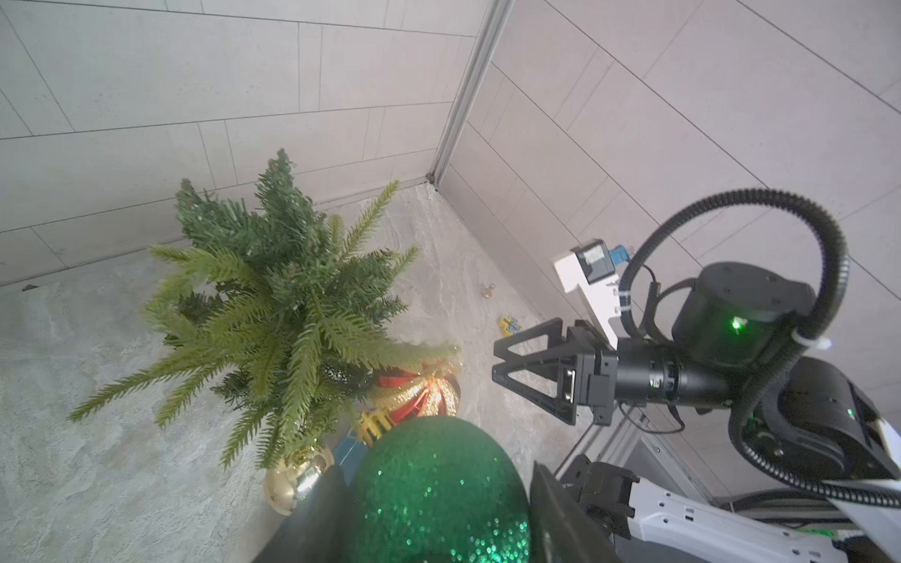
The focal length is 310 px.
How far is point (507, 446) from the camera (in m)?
0.58
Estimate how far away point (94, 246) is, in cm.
50.9
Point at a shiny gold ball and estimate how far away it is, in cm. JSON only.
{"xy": [289, 482], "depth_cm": 24.8}
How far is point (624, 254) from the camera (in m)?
0.29
